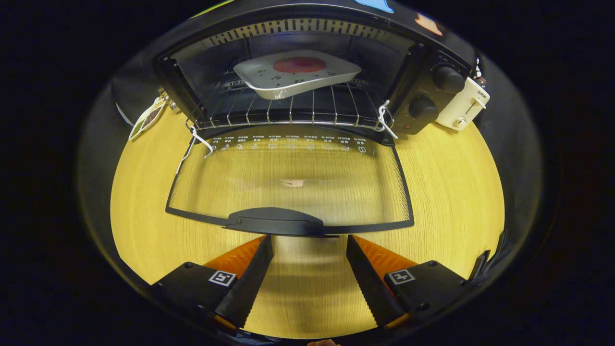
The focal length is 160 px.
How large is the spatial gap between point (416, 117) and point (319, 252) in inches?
8.18

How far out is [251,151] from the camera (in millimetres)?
193

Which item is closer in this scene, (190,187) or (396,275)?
(396,275)

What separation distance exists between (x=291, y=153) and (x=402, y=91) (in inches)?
6.37

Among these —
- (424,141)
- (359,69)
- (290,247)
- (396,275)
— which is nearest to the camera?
(396,275)

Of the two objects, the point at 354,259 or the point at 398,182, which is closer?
the point at 354,259

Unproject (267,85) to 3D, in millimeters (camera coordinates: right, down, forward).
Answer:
(-57, -132, 159)

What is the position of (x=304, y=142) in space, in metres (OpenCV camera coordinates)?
(-0.010, -0.050, 0.202)

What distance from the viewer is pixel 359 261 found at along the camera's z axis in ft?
0.332

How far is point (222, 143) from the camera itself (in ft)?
0.653

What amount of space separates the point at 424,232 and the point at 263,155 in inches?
9.45

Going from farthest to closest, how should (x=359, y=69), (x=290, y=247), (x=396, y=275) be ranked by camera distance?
(x=359, y=69) > (x=290, y=247) > (x=396, y=275)

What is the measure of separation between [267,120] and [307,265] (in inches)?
7.62

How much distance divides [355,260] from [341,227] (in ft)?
0.156

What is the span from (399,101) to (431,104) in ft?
0.139

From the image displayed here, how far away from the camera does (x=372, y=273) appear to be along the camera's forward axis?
7.3 cm

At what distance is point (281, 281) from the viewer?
120 millimetres

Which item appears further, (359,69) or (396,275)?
(359,69)

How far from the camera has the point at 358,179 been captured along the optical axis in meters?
0.178

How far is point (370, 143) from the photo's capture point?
0.675 feet

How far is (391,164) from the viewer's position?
0.628 feet

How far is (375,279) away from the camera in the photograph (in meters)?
0.066

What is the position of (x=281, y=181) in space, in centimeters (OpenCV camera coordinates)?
(-3.5, 0.8, 17.4)
